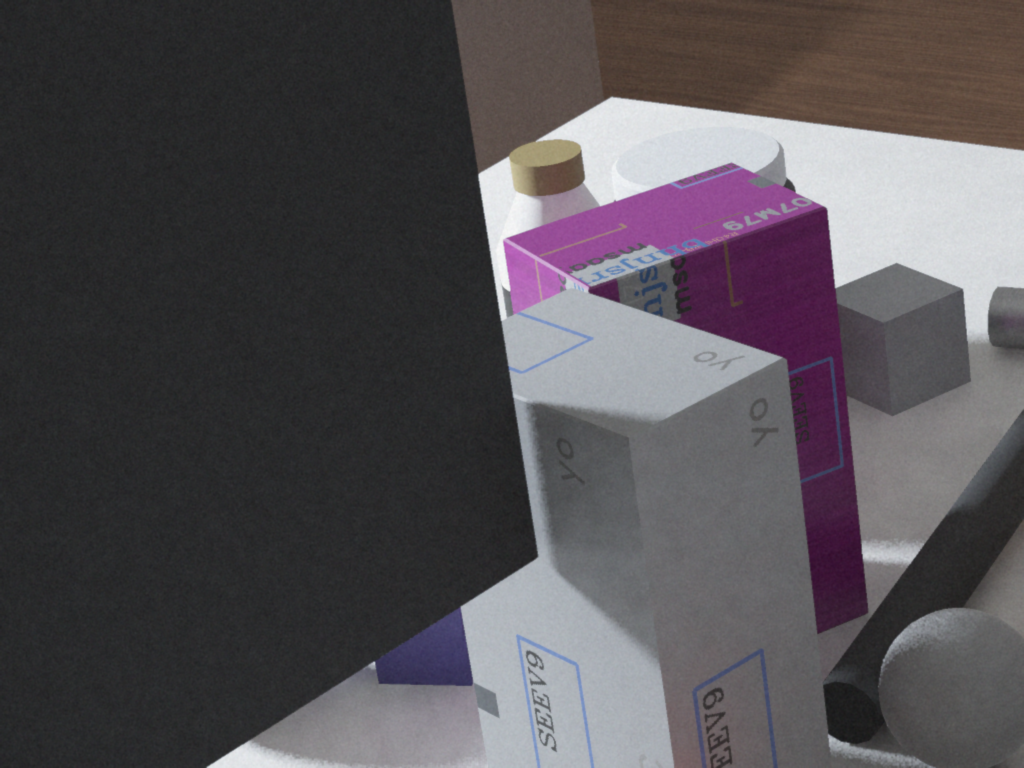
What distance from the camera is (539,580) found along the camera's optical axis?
0.903 m

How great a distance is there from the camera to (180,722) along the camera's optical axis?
797 mm

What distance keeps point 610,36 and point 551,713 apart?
2.983 metres

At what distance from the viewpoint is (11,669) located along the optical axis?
75.0 centimetres

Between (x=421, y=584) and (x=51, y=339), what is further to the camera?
(x=421, y=584)

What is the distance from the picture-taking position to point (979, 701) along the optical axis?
3.019 ft

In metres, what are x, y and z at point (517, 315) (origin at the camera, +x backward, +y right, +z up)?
(-0.928, 0.002, 0.022)

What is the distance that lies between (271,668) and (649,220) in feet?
0.832

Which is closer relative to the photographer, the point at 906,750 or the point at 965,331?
the point at 906,750

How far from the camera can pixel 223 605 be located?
0.800 m

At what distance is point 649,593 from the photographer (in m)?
0.857

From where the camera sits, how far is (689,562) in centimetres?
86.5

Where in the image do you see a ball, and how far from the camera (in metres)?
(955, 689), 0.921 metres

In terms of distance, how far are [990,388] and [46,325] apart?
1.880 feet

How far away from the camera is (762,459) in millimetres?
875

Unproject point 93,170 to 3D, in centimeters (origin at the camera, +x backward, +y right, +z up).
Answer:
(-73.6, -10.8, 5.5)

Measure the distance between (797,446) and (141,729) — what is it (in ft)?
1.025

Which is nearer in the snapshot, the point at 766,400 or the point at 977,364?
the point at 766,400
